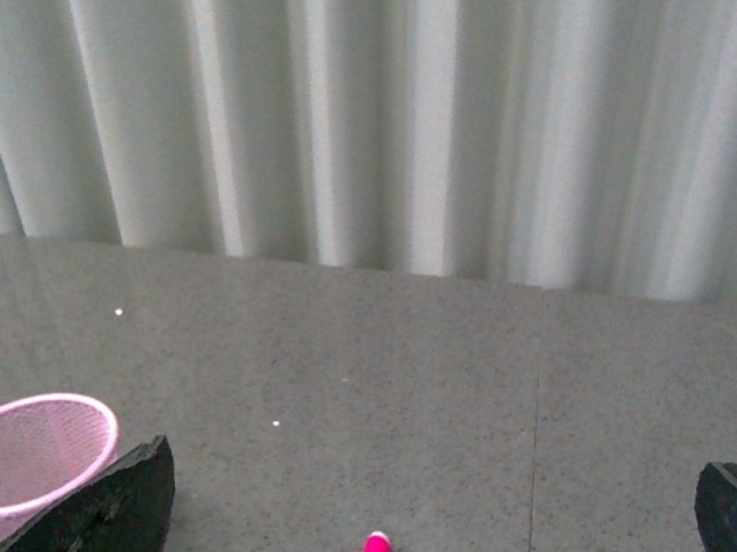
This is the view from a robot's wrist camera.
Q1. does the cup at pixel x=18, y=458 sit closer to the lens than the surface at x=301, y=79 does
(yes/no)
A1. Yes.

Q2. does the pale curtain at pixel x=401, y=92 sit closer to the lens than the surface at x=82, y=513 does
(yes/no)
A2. No.

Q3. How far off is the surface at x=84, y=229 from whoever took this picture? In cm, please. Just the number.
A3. 82.3

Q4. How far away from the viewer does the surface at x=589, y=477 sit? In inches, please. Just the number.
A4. 16.7

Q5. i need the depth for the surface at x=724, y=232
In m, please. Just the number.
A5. 0.620

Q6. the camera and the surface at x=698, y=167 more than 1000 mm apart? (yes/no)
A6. No.

